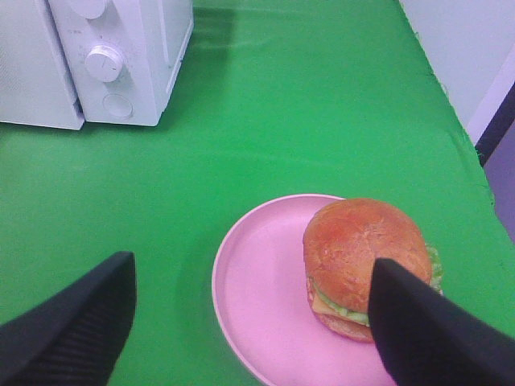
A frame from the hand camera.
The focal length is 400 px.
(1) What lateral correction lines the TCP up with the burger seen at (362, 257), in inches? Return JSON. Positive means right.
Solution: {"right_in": 3.3}
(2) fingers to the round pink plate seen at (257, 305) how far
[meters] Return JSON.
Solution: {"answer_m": 0.262}
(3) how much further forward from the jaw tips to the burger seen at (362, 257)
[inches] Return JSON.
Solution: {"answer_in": 6.4}
